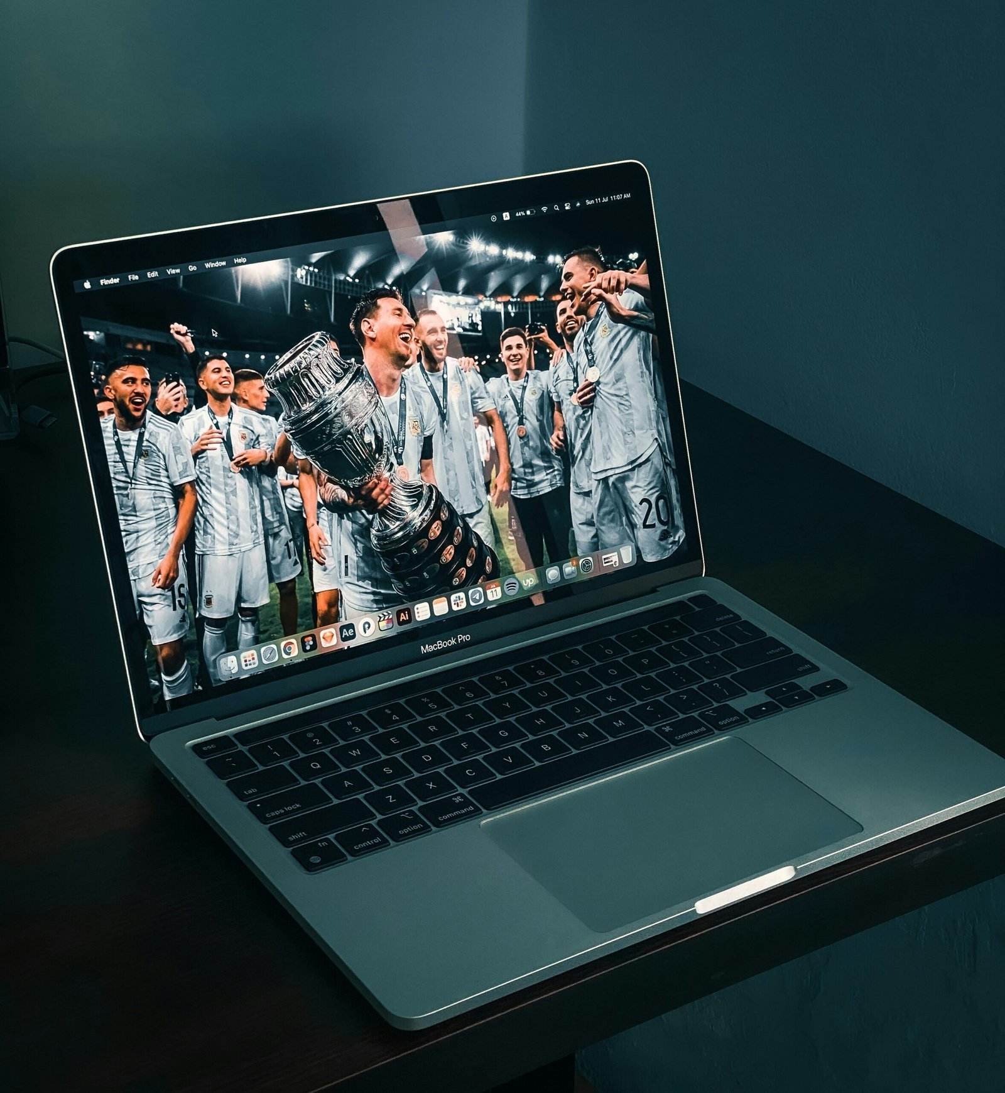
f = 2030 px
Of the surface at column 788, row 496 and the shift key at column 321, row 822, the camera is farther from the surface at column 788, row 496.
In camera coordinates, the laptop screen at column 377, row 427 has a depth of eighty-nine centimetres.
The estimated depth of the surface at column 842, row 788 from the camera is eighty-two centimetres.
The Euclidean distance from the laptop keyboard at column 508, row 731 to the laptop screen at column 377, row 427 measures fifteen centimetres.
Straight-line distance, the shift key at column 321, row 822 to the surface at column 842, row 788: twenty-one centimetres.
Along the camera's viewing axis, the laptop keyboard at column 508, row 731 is eighty-five centimetres out.
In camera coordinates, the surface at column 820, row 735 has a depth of eighty-five centimetres.
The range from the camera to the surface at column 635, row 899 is seventy-six centimetres.
